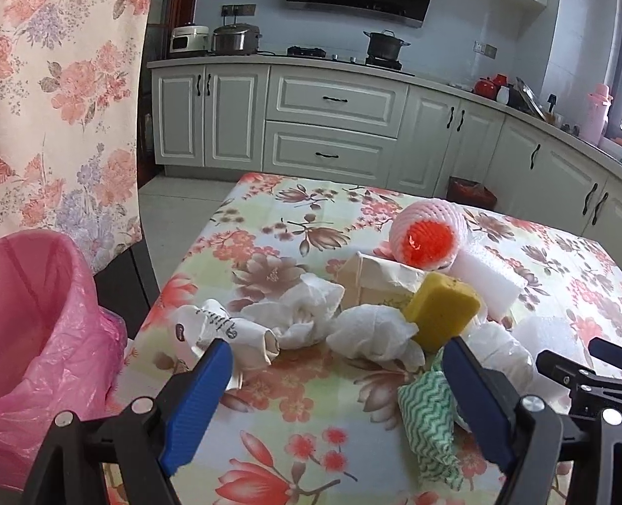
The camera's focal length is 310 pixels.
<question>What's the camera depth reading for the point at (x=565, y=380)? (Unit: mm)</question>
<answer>138 millimeters</answer>
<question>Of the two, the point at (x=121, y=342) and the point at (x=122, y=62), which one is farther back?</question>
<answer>The point at (x=122, y=62)</answer>
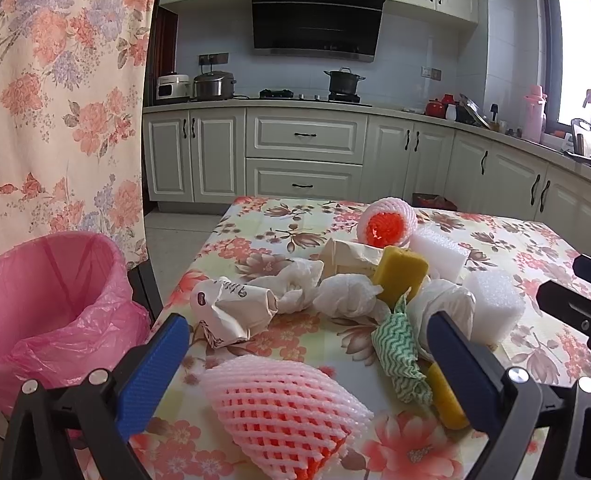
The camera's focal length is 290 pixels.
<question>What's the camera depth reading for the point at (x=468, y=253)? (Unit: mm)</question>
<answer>327 millimeters</answer>
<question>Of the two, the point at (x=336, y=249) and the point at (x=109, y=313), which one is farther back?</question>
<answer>The point at (x=336, y=249)</answer>
